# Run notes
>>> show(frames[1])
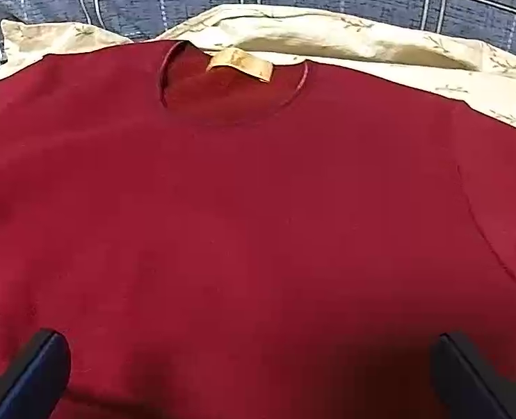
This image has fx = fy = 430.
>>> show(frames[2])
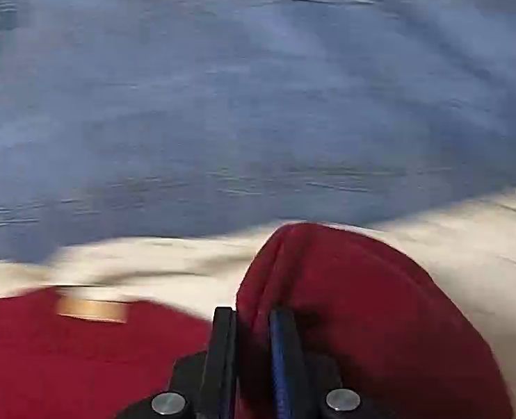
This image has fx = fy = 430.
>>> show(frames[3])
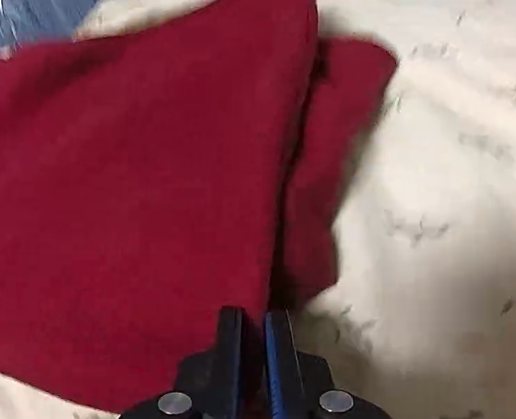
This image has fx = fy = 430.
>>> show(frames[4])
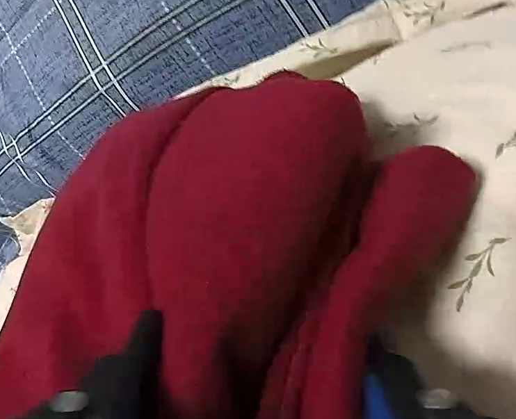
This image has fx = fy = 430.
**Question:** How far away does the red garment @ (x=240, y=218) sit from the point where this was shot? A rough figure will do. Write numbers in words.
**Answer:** Eleven centimetres

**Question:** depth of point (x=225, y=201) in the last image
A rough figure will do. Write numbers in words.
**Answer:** Twelve centimetres

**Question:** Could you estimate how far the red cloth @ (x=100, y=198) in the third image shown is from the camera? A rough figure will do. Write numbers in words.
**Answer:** Eighteen centimetres

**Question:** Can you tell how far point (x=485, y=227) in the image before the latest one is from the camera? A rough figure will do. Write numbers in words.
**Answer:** Fifteen centimetres

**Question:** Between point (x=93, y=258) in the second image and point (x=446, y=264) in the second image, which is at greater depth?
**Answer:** Point (x=93, y=258) in the second image

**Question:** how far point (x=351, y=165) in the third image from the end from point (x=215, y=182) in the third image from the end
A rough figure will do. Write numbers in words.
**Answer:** Twelve centimetres

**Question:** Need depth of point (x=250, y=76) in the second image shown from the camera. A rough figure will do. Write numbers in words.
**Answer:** Thirty-four centimetres

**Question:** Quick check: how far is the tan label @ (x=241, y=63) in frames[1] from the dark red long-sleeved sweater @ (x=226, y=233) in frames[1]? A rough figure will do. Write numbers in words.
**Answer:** Sixteen centimetres

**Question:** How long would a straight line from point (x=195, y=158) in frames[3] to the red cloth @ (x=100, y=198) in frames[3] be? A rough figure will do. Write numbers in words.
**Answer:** Five centimetres

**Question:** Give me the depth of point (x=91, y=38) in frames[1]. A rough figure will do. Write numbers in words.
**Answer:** Thirty-five centimetres

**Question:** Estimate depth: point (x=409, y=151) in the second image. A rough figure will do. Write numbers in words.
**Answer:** Thirty-four centimetres

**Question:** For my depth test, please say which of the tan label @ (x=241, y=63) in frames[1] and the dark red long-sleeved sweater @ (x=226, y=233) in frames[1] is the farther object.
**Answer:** The tan label

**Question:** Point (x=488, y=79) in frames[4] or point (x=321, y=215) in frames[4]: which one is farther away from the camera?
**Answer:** Point (x=488, y=79) in frames[4]

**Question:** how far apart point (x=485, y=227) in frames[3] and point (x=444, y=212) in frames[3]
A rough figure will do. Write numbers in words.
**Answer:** Two centimetres

